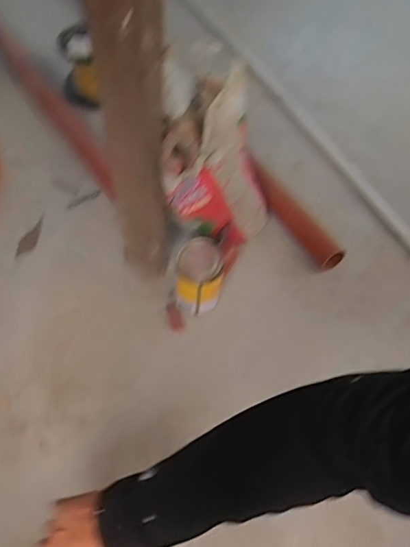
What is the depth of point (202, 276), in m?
0.774
